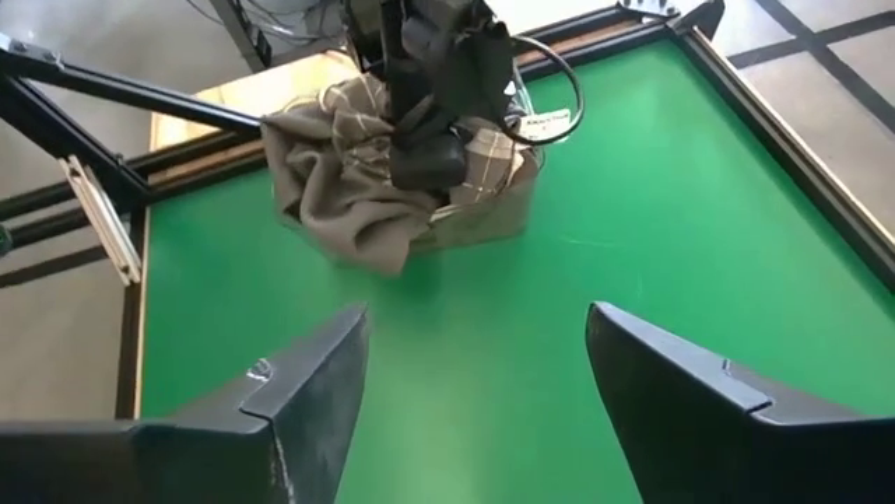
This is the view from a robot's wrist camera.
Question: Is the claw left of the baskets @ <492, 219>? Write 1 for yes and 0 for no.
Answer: 1

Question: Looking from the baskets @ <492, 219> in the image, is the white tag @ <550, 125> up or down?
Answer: up

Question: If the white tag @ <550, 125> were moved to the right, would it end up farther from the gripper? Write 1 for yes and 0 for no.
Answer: 1

